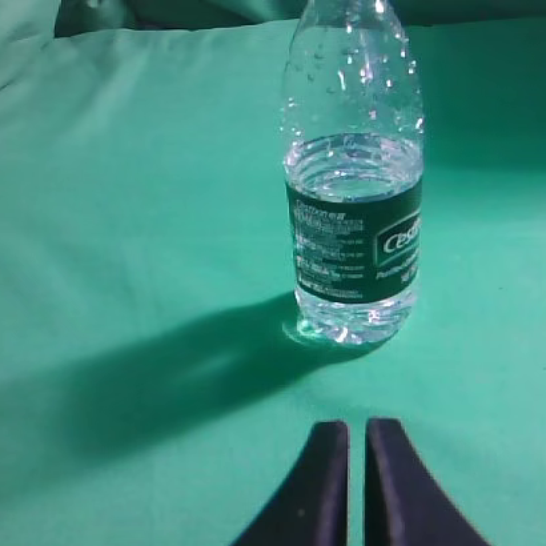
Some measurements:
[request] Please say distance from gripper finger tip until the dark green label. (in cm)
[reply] Distance is 16.7cm.
